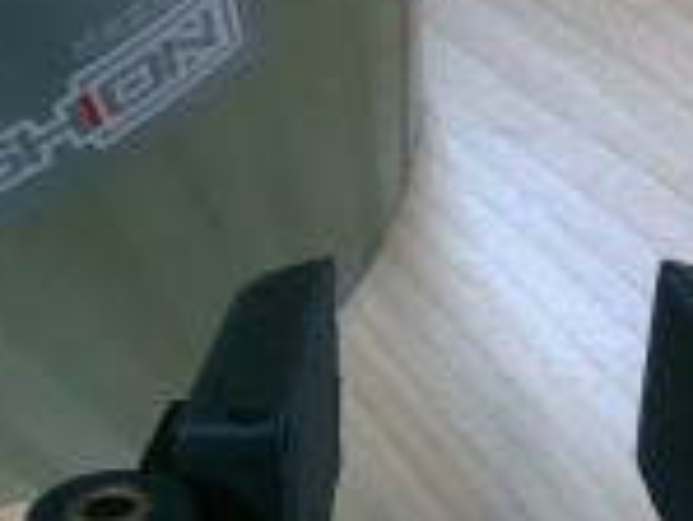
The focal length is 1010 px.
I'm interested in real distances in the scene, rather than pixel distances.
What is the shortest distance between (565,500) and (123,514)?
0.10 meters

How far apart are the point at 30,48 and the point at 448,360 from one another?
0.337 ft

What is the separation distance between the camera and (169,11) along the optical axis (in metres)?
0.10

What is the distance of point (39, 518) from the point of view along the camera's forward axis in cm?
6.9

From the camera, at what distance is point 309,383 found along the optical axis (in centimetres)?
8.7

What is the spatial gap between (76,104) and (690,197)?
124 millimetres

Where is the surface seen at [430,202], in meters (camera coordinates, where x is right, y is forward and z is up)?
(0.016, 0.192, 0.011)

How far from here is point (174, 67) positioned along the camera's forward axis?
10.3 centimetres

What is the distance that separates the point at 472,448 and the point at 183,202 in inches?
3.01

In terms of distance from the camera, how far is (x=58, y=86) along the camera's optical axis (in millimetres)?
94

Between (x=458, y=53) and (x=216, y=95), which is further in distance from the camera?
(x=458, y=53)

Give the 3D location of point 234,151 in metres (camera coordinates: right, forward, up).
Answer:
(-0.013, 0.122, 0.013)

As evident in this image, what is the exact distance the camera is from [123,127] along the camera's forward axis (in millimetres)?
104

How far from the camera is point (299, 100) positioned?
0.13m

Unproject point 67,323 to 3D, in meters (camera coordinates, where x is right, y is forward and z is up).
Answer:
(-0.034, 0.125, -0.008)

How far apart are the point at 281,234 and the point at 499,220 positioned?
63 millimetres

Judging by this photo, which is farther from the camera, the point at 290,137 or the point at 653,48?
the point at 653,48

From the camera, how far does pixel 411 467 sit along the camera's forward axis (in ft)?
0.54

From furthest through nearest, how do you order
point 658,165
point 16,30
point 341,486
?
point 658,165, point 341,486, point 16,30

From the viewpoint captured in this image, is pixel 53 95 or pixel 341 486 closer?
pixel 53 95

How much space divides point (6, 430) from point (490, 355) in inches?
3.11

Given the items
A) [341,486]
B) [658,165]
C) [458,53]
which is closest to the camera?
[341,486]

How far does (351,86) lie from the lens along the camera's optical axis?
0.14 metres
